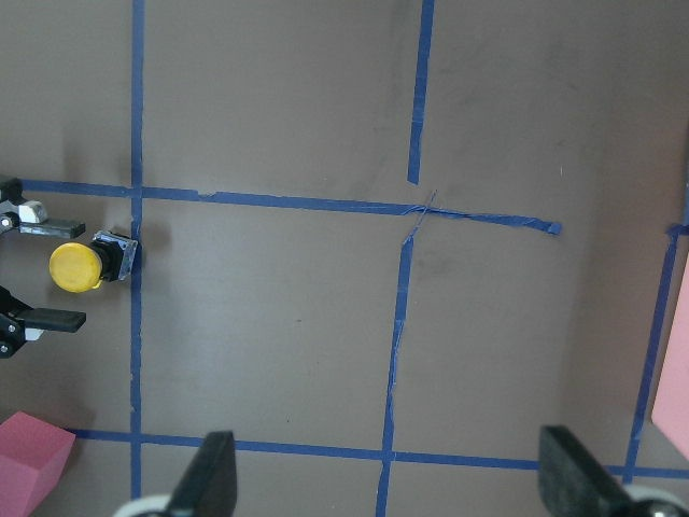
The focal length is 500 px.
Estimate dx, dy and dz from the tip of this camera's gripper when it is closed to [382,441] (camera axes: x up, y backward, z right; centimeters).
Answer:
(-11.4, -31.4, 2.3)

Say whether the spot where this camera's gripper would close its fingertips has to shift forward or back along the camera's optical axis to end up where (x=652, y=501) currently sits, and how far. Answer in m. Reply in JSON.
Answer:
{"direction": "back", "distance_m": 0.057}

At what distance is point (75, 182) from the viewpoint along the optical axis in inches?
17.28

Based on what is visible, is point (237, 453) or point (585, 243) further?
point (237, 453)

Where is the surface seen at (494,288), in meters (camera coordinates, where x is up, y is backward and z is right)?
(-0.025, -0.450, 0.134)

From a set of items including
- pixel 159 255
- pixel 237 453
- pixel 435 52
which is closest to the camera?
pixel 435 52

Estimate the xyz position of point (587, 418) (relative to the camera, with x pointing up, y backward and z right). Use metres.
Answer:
(-0.149, -0.469, 0.227)

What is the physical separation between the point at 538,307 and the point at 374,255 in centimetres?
15.7

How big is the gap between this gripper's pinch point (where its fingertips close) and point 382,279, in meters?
0.293

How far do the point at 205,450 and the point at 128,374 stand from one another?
0.377 metres

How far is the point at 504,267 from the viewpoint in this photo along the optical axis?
0.447 m

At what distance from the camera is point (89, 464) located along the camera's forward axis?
1.580 feet

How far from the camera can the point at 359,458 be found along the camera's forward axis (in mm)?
478

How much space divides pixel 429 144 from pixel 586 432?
308 millimetres

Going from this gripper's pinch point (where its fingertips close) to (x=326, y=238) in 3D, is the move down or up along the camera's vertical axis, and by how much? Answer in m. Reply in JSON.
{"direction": "up", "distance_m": 0.077}

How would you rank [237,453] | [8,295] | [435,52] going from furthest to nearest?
1. [237,453]
2. [435,52]
3. [8,295]

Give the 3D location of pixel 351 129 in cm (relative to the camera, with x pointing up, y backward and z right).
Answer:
(11.2, -43.0, 0.5)

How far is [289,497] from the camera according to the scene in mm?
485

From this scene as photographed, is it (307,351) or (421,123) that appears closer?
(421,123)

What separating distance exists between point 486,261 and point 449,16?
209 millimetres

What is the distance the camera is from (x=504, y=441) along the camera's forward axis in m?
0.473

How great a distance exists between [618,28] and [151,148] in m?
0.408

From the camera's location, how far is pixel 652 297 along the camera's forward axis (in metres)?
0.450

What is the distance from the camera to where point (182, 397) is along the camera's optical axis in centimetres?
47.0

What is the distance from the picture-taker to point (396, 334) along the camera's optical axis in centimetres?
45.8

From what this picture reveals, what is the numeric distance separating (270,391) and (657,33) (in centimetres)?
45.7
